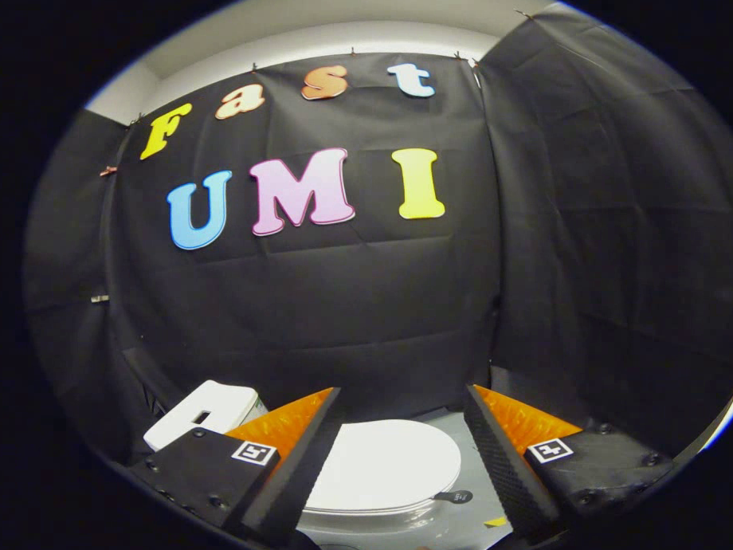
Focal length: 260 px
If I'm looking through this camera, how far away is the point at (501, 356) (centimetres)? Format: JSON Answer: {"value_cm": 98.3}
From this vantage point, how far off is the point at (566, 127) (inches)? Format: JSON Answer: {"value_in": 21.2}
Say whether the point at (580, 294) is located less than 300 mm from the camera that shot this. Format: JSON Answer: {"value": false}
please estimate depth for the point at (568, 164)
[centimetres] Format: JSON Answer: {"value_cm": 58.5}
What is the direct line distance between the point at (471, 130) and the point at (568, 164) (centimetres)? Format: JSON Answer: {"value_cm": 48.4}
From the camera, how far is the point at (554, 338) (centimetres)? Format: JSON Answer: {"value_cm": 71.6}
